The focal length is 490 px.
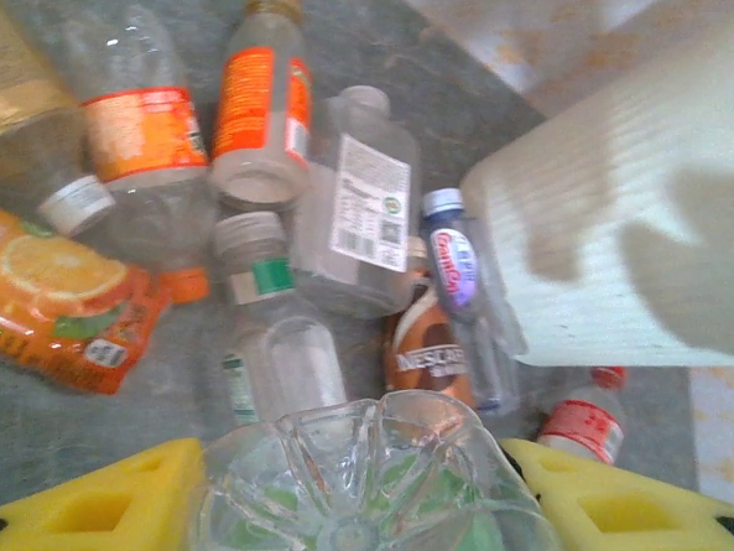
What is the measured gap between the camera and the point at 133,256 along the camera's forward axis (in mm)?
259

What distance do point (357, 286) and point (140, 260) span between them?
128 mm

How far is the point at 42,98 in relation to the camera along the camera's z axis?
0.682 feet

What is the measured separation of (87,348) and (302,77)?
205 millimetres

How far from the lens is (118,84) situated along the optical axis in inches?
9.38

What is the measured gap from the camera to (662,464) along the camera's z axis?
599 mm

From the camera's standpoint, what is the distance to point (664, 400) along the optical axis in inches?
25.02

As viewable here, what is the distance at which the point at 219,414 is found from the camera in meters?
0.286

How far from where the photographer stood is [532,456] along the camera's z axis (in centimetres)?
8.1

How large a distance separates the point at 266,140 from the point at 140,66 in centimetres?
7.2

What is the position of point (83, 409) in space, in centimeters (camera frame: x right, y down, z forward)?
(-14.6, 6.9, 24.4)

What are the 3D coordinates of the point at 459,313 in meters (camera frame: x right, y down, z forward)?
(0.070, 0.029, 0.373)

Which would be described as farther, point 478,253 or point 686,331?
point 478,253

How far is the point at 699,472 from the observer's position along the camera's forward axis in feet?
2.248

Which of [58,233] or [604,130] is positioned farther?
[604,130]

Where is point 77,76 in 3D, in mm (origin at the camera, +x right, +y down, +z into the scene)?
(-144, -99, 237)

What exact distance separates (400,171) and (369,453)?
0.292 m

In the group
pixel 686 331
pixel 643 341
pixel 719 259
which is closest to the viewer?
pixel 719 259

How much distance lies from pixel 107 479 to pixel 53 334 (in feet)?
0.489

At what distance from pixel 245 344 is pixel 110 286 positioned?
75 millimetres

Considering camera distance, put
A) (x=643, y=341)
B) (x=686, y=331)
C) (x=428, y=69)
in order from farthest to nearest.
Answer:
(x=428, y=69), (x=643, y=341), (x=686, y=331)

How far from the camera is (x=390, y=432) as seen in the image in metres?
0.078

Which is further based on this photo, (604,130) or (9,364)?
(604,130)
